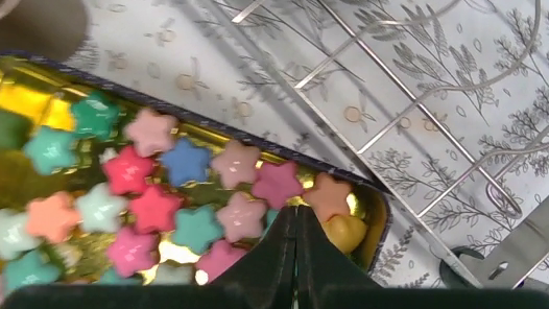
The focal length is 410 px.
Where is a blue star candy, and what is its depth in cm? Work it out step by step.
Pixel: (188, 161)
Edge pixels: (164, 165), (210, 156)
Size in pixels = √((210 − 164)² + (165 − 156)²) = 47 px
Physical size ≈ 2.2 cm
Distance from the camera = focal length × physical size ÷ size in pixels = 410 × 2.2 ÷ 47 = 19.2 cm
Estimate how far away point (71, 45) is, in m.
0.206
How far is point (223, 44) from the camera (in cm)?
21.3
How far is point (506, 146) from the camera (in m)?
0.215
